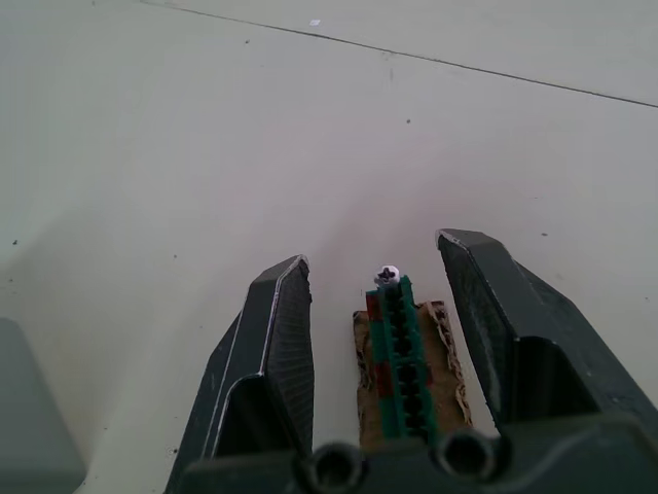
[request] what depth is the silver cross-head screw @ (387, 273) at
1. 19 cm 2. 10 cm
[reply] 2. 10 cm
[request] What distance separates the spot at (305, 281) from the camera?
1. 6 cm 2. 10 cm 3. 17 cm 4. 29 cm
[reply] 2. 10 cm
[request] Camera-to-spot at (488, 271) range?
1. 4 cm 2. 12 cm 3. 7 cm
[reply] 3. 7 cm
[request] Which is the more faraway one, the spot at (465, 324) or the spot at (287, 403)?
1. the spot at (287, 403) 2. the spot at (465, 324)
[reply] 2. the spot at (465, 324)
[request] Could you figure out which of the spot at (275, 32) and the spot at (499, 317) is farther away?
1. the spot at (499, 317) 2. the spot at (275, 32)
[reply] 2. the spot at (275, 32)
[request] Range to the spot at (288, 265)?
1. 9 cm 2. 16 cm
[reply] 1. 9 cm
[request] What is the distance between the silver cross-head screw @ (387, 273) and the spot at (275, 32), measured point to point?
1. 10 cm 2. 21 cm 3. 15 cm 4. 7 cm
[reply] 3. 15 cm
